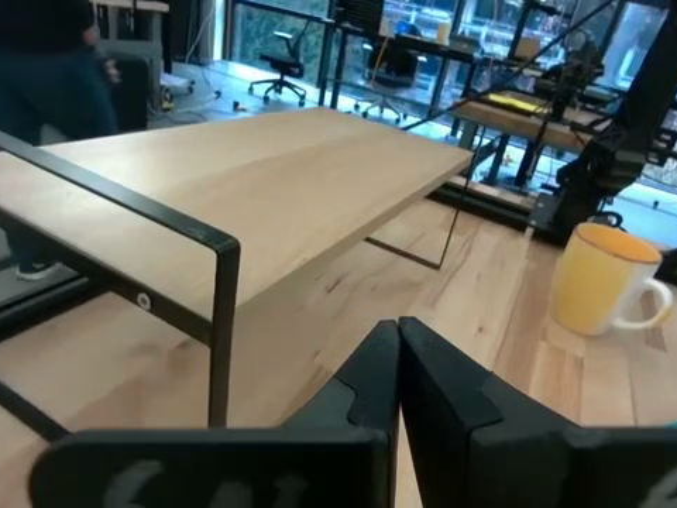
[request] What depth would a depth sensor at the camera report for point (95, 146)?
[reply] approx. 30.5 cm
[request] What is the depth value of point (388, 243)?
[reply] approx. 60.9 cm
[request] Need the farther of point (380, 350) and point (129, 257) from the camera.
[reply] point (129, 257)
